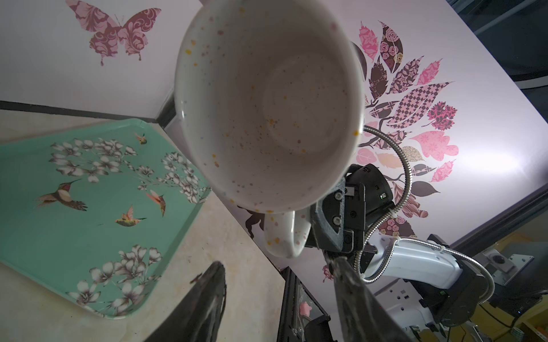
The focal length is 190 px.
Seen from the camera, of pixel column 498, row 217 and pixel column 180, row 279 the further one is pixel column 498, row 217.
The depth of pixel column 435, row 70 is 59.9 cm.
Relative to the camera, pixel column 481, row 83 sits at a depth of 58.1 cm.
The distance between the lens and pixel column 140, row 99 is 62.0 cm.
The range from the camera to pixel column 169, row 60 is 60.4 cm.
